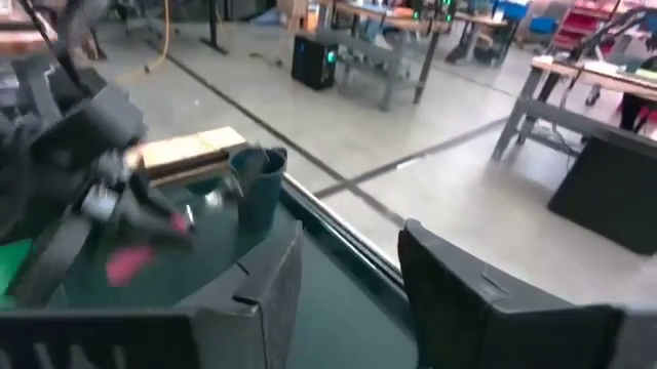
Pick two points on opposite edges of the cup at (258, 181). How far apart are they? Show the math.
Real size: about 13.1 cm
Edge pixels: (258, 148), (258, 232)
Apparent size = 232 - 148 = 84 px
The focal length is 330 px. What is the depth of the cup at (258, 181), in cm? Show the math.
Depth = focal length * real size / apparent size = 330 * 13.1 / 84 = 51.5 cm
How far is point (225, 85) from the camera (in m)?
3.580
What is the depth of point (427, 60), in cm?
360.1
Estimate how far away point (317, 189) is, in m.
2.180
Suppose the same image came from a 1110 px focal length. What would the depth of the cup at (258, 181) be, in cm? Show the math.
Depth = focal length * real size / apparent size = 1110 * 13.1 / 84 = 173.1 cm
